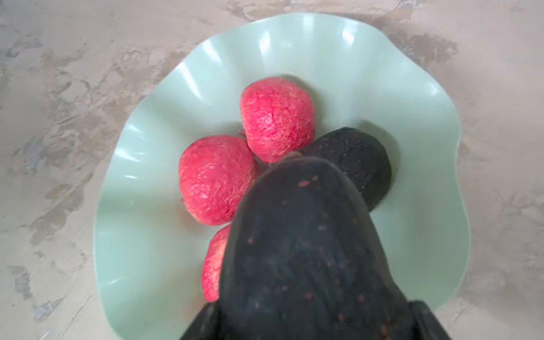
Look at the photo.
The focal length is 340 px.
* **pixel (89, 130) distance from lens:** 37 centimeters
* **pixel (182, 146) distance from lens:** 26 centimeters
* **pixel (171, 252) distance from lens:** 25 centimeters
* **pixel (255, 322) distance from lens:** 8 centimeters
* **pixel (173, 272) distance from lens:** 24 centimeters
* **pixel (217, 311) distance from lens:** 9 centimeters
